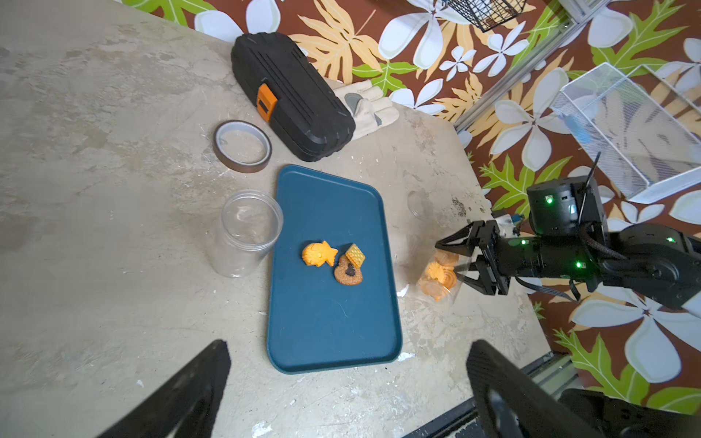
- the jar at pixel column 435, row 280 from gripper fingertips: 37.9 centimetres.
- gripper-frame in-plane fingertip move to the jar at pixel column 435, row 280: Right by 15.5 centimetres, down by 20.5 centimetres.
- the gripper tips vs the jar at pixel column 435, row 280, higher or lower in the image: Lower.
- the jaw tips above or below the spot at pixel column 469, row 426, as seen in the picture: Above.
